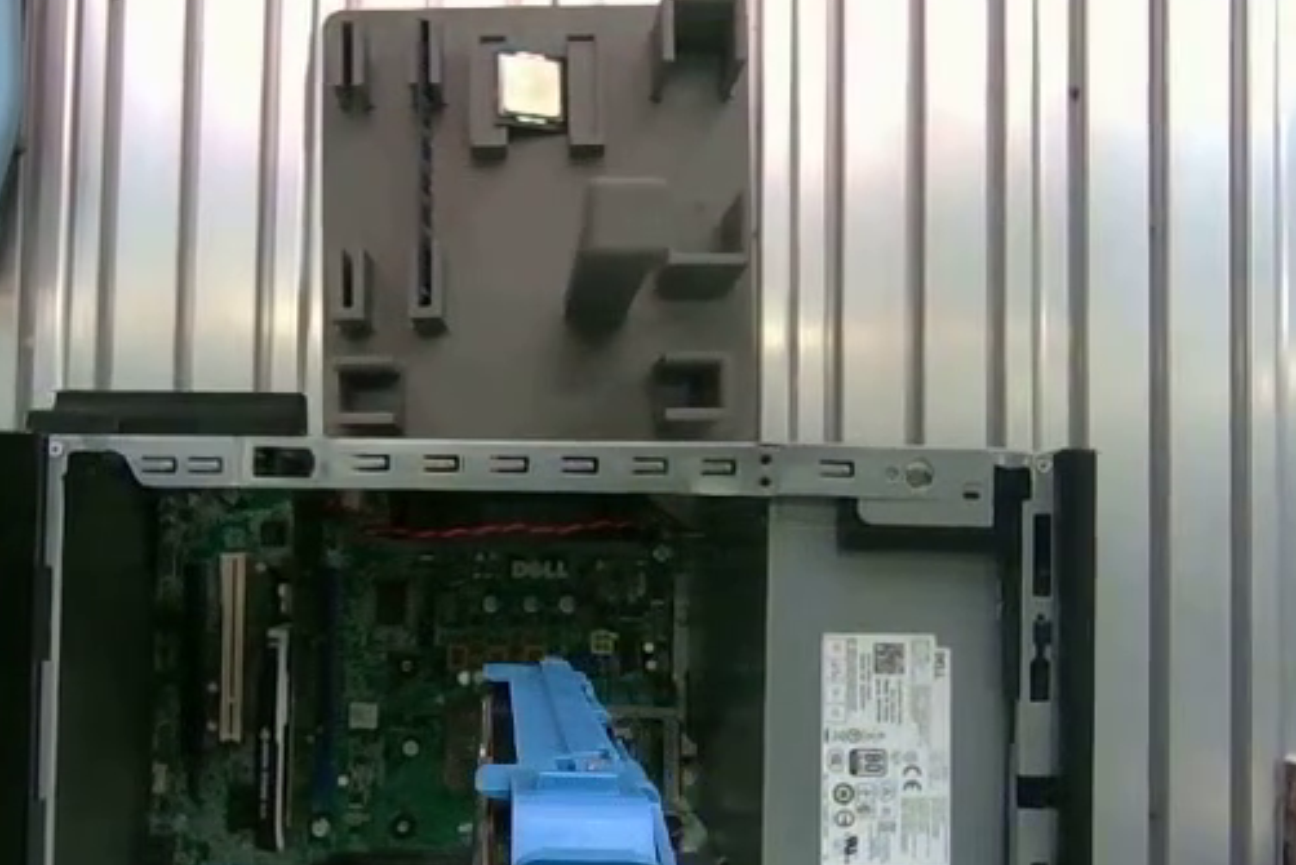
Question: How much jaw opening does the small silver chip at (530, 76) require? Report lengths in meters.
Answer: 0.031

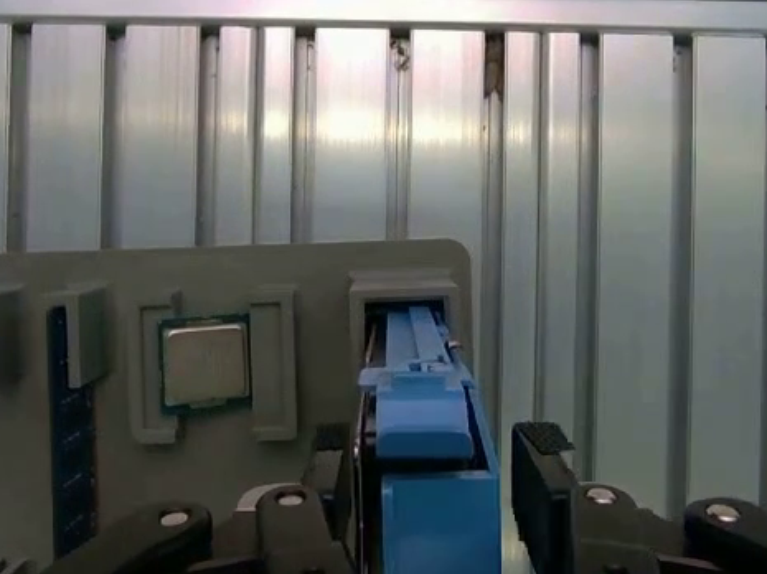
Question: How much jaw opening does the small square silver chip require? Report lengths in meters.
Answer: 0.031

